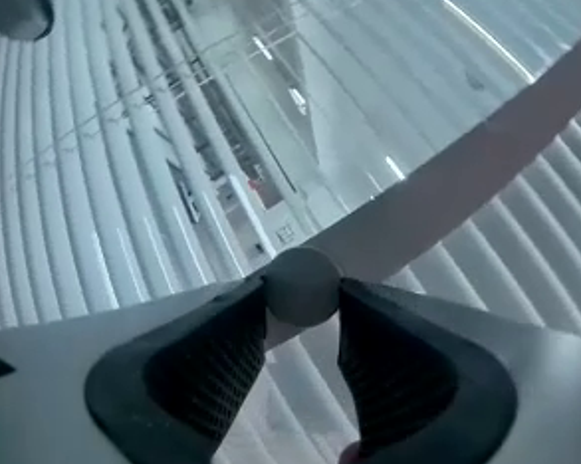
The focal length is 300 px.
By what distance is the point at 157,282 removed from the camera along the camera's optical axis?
0.164 m

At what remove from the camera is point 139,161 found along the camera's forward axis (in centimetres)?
18.2

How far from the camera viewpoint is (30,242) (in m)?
0.177

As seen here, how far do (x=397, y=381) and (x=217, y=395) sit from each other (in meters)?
0.055

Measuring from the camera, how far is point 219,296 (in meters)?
0.109

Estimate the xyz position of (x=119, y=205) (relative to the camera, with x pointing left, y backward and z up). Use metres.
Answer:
(0.106, -0.176, 0.012)

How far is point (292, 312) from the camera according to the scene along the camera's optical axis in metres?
0.128

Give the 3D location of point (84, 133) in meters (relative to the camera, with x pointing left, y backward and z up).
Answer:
(0.152, -0.187, 0.062)

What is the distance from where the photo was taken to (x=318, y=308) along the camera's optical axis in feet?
0.414

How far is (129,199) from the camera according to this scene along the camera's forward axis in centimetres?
17.6

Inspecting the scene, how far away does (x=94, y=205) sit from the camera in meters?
0.178

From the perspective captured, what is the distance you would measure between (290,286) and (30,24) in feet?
0.610

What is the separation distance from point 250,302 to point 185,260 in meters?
0.069

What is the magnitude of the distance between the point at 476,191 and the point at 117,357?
6.02 inches

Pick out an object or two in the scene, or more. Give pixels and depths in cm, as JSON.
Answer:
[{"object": "small round knob", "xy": [302, 282], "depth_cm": 12.4}]
